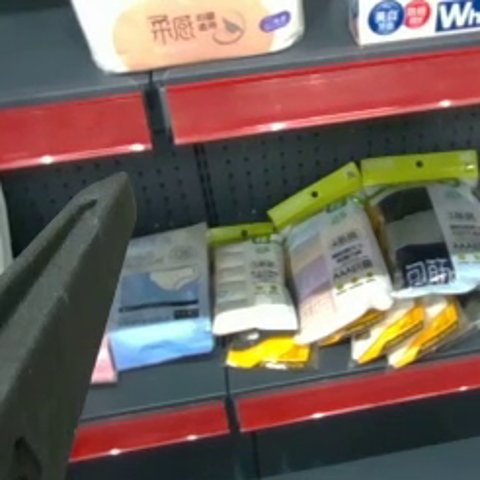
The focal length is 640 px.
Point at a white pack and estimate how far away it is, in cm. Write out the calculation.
Pixel: (246, 250)
Endpoints: (214, 281), (286, 277)
Size in pixels = √((286 − 214)² + (281 − 277)²) = 72 px
Real size ≈ 9.0 cm
Depth = focal length × real size / size in pixels = 640 × 9.0 / 72 = 80.0 cm
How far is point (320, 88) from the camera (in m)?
0.455
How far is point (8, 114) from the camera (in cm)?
43.4
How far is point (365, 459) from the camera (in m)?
1.076
